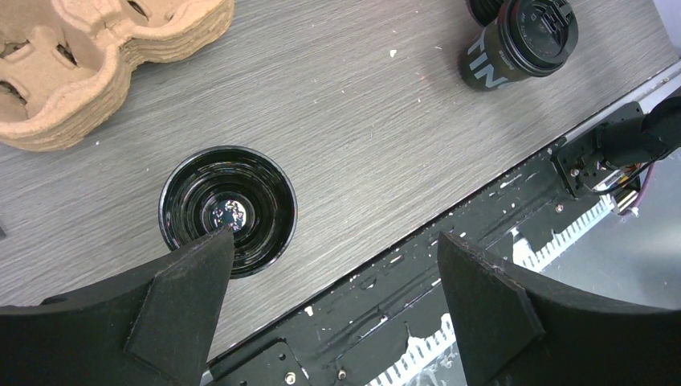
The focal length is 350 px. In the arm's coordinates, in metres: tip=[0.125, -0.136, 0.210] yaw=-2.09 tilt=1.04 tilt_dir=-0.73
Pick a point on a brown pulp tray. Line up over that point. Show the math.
Brown pulp tray: pixel (76, 43)
Spot straight below the gripper: (291, 238)
Gap right in the image ≈ -0.151 m
Gap up in the image ≈ 0.139 m
Image right, in the arm's axes = (cos(yaw), sin(yaw)) = (cos(-2.09), sin(-2.09)) = (-0.496, -0.868)
Image up, in the arm's axes = (-sin(yaw), cos(yaw)) = (0.868, -0.496)
Move = gap right · image right + gap up · image up = -0.151 · (-0.496, -0.868) + 0.139 · (0.868, -0.496) = (0.196, 0.062) m
New position = tip + move = (0.125, -0.136) + (0.196, 0.062) = (0.321, -0.074) m
Length of the move = √(0.196² + 0.062²) = 0.206 m
Lined up to begin with (within 0.02 m)? 0.206 ≥ 0.02, so no
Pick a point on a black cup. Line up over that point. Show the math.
Black cup: pixel (524, 46)
Spot straight below the gripper: (291, 238)
Gap right in the image ≈ 0.226 m
Gap up in the image ≈ 0.185 m
Image right, in the arm's axes = (cos(yaw), sin(yaw)) = (cos(-2.09), sin(-2.09)) = (-0.496, -0.868)
Image up, in the arm's axes = (-sin(yaw), cos(yaw)) = (0.868, -0.496)
Move = gap right · image right + gap up · image up = 0.226 · (-0.496, -0.868) + 0.185 · (0.868, -0.496) = (0.048, -0.288) m
New position = tip + move = (0.125, -0.136) + (0.048, -0.288) = (0.173, -0.424) m
Length of the move = √(0.048² + (-0.288)²) = 0.292 m
Lined up to begin with (within 0.02 m)? 0.292 ≥ 0.02, so no
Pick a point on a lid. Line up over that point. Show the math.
Lid: pixel (542, 20)
Spot straight below the gripper: (291, 238)
Gap right in the image ≈ 0.251 m
Gap up in the image ≈ 0.216 m
Image right, in the arm's axes = (cos(yaw), sin(yaw)) = (cos(-2.09), sin(-2.09)) = (-0.496, -0.868)
Image up, in the arm's axes = (-sin(yaw), cos(yaw)) = (0.868, -0.496)
Move = gap right · image right + gap up · image up = 0.251 · (-0.496, -0.868) + 0.216 · (0.868, -0.496) = (0.063, -0.325) m
New position = tip + move = (0.125, -0.136) + (0.063, -0.325) = (0.188, -0.461) m
Length of the move = √(0.063² + (-0.325)²) = 0.331 m
Lined up to begin with (within 0.02 m)? 0.331 ≥ 0.02, so no
